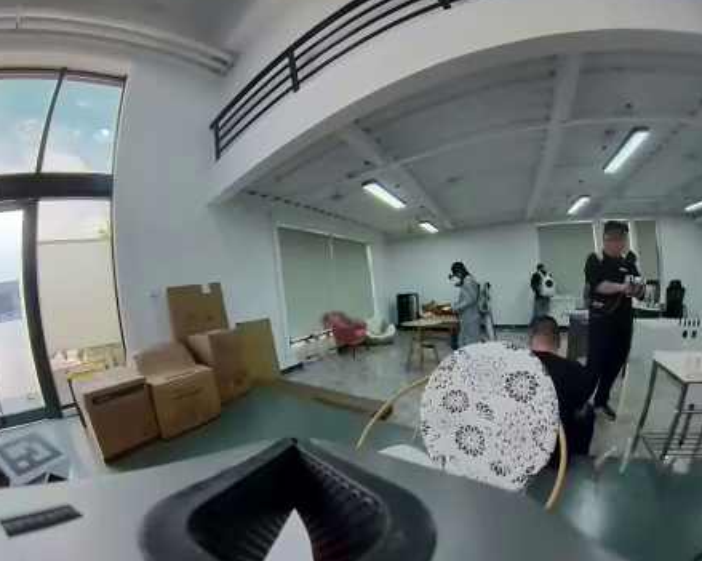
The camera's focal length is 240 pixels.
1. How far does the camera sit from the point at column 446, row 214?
Roughly 209.0 in
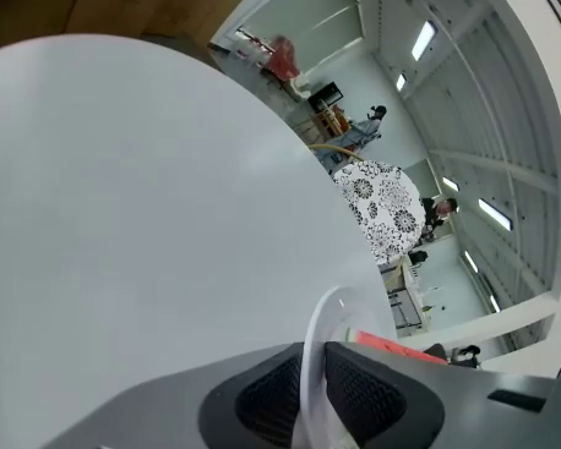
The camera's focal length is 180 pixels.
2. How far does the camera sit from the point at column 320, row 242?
Roughly 7.5 in
